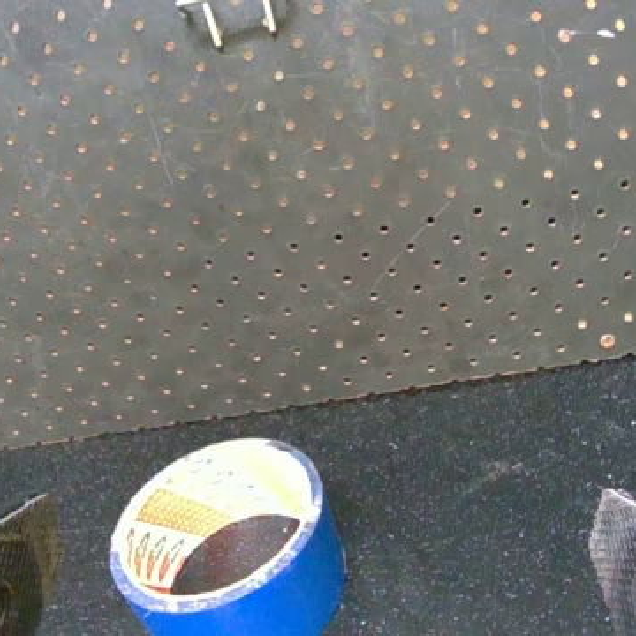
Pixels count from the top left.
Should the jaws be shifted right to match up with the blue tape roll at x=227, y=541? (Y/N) N
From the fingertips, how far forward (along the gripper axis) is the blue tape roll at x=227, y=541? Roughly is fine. about 13 centimeters
